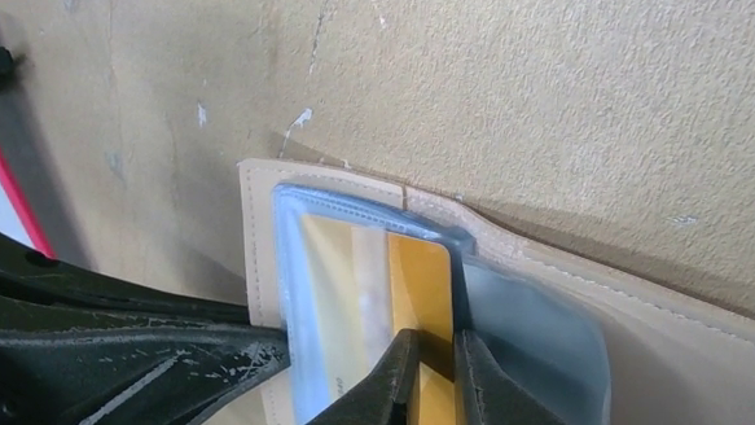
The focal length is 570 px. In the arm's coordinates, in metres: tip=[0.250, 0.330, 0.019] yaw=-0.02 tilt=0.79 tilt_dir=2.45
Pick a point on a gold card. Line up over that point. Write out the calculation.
Gold card: at (420, 285)
Spot straight below the gripper: (435, 338)
Offset right in the image ≈ -0.003 m
Offset up in the image ≈ 0.015 m
Image right, in the arm's axes = (cos(yaw), sin(yaw)) = (cos(-0.02), sin(-0.02)) = (1.000, -0.020)
Image up, in the arm's axes = (-sin(yaw), cos(yaw)) = (0.020, 1.000)
Move = offset right × image right + offset up × image up = -0.003 × (1.000, -0.020) + 0.015 × (0.020, 1.000) = (-0.003, 0.015) m
Target = tip + move = (0.250, 0.330) + (-0.003, 0.015) = (0.247, 0.345) m
Length of the move = √((-0.003)² + 0.015²) = 0.015 m
Already lined up (within 0.02 m)? 0.015 < 0.02, so yes
